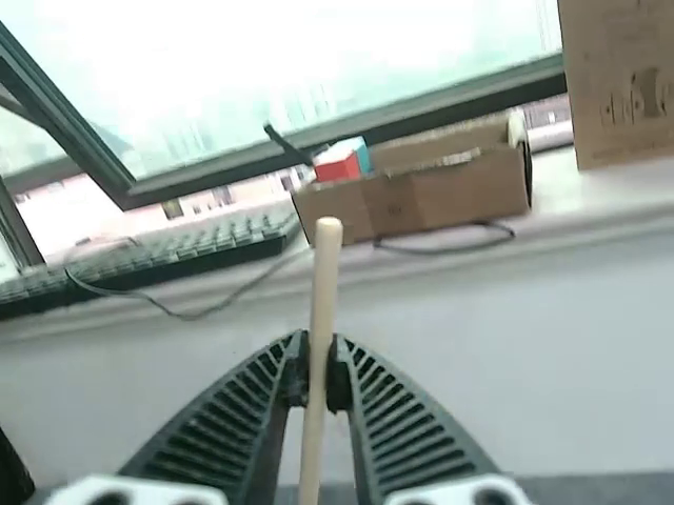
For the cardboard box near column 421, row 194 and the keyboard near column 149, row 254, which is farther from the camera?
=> I think the keyboard.
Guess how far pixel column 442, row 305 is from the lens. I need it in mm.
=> That's 425mm.
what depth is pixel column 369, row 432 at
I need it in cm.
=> Around 9.2cm.
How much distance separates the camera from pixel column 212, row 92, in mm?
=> That's 722mm.
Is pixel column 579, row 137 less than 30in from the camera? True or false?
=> True.
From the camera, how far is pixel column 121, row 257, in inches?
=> Depth: 19.6in.
